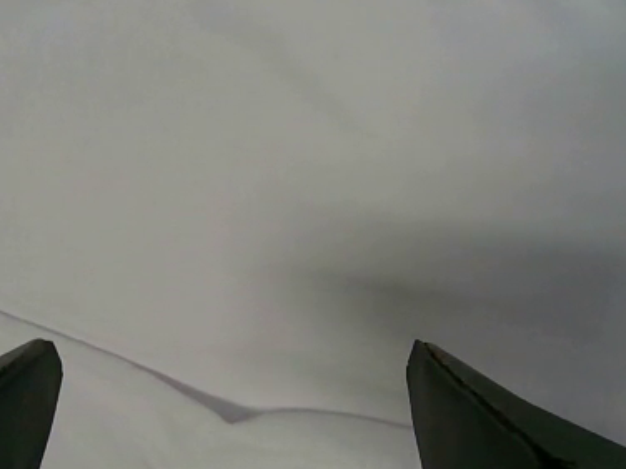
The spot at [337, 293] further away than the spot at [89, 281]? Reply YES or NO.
NO

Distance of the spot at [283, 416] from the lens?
Looks like 28.3 cm.

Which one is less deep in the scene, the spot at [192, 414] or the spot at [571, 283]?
The spot at [571, 283].

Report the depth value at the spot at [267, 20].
Close to 23.6 cm.

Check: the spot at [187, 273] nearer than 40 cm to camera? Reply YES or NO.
YES

